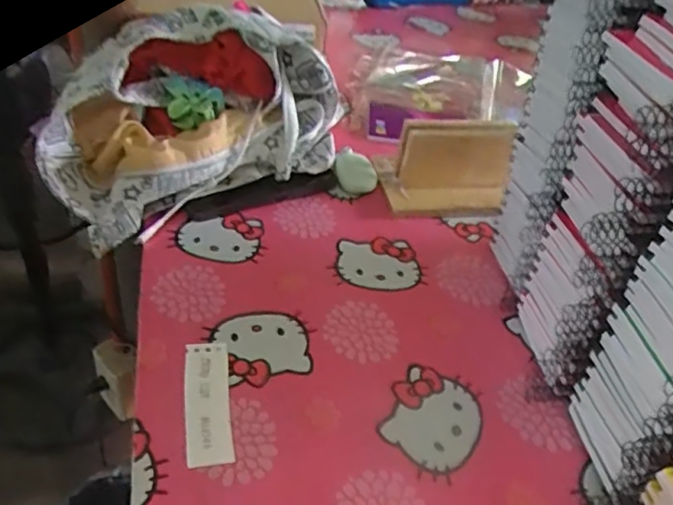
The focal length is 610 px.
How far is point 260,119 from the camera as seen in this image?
25.37 inches

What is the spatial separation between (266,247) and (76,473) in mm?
932

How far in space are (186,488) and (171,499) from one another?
11mm

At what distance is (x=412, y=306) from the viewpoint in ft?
1.746

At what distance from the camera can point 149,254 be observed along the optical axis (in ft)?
1.805

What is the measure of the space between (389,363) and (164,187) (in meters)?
0.265

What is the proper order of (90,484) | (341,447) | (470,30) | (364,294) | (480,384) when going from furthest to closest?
(470,30)
(90,484)
(364,294)
(480,384)
(341,447)

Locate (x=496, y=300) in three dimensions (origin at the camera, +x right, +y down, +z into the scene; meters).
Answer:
(0.144, 0.044, 0.553)

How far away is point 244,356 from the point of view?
47.6 cm

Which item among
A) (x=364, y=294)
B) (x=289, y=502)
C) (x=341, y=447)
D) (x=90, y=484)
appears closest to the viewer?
(x=289, y=502)

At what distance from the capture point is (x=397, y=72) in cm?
93.0

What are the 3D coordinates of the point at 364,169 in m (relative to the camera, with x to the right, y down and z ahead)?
(0.029, -0.090, 0.660)

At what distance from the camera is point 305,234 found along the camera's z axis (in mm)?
592

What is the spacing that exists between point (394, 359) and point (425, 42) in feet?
2.513

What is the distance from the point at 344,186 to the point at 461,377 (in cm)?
25.4

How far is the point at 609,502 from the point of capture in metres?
0.413

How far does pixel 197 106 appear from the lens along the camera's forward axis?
622 millimetres

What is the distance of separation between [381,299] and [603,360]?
0.187 meters

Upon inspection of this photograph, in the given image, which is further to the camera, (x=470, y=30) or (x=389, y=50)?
(x=470, y=30)

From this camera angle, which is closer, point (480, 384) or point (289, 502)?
point (289, 502)

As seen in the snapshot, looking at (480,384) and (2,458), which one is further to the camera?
(2,458)

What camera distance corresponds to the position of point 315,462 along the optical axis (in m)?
0.412

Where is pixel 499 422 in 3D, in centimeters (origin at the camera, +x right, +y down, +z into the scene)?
(12.4, 12.9, 46.4)
